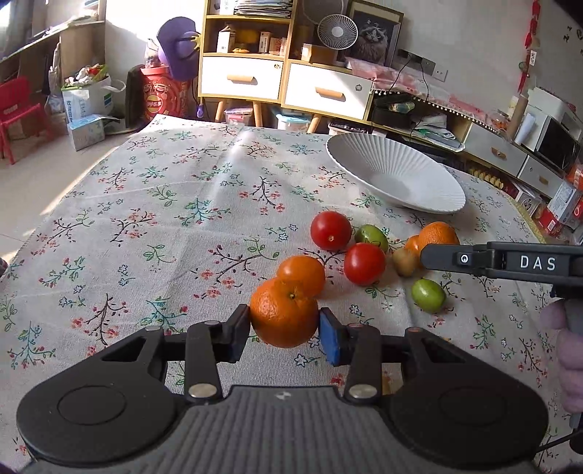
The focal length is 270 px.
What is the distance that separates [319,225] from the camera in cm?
23.9

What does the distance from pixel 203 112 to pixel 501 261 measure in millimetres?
1305

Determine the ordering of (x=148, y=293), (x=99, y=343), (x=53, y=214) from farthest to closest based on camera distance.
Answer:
(x=53, y=214), (x=148, y=293), (x=99, y=343)

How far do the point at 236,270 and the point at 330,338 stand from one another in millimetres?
131

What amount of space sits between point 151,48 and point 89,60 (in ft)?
1.922

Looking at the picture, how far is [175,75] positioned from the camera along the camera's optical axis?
1003 mm

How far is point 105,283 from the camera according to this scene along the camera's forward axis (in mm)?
190

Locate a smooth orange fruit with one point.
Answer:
(302, 274)

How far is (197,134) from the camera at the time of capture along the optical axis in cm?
40.6

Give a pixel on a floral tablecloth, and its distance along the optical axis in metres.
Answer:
(153,204), 0.268 metres

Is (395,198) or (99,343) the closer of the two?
(99,343)

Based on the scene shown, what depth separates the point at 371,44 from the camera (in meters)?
1.005

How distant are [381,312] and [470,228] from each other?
23.0 centimetres

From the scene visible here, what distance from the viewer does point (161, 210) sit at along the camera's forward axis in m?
0.263

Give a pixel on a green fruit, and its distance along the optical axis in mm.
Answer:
(428, 295), 202 mm

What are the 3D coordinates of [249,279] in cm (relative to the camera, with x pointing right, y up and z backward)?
(-2.8, -2.4, -21.9)

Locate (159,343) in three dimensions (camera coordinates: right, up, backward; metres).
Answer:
(-0.043, -0.032, -0.083)

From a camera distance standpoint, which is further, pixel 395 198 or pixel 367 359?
pixel 395 198

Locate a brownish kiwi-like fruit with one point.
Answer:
(405, 261)

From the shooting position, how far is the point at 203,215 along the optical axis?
266 millimetres

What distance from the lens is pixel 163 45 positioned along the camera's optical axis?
870mm
